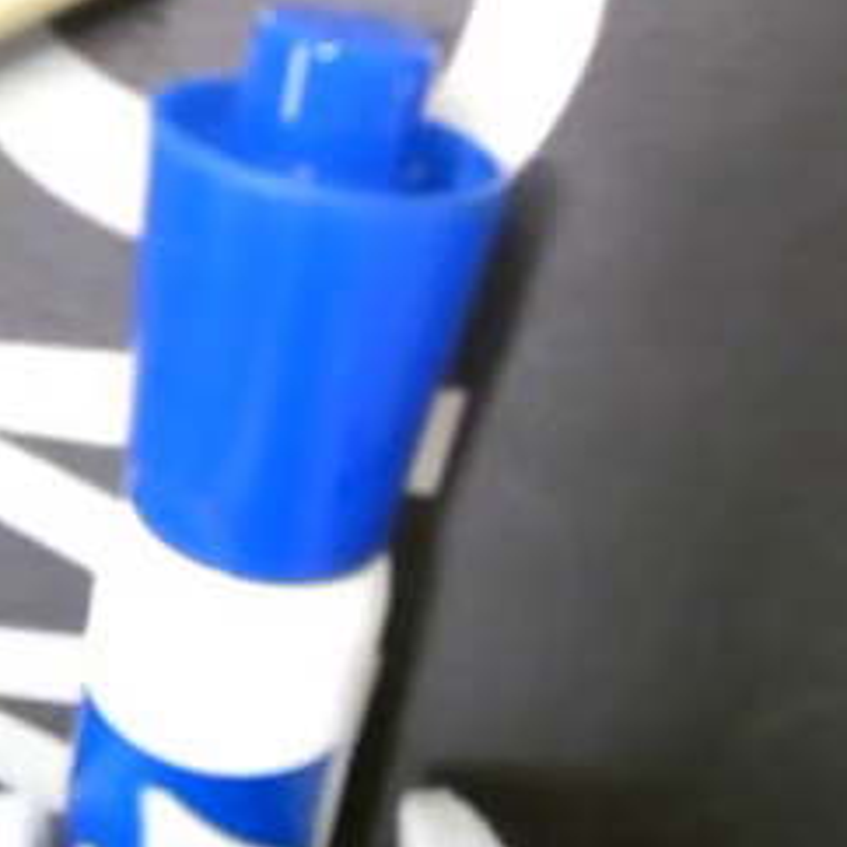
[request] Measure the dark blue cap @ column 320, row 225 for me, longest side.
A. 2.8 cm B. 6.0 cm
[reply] A
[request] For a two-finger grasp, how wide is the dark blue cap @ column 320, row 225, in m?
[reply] 0.016 m
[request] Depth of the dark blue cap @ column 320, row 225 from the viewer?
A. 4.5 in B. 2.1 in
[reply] B
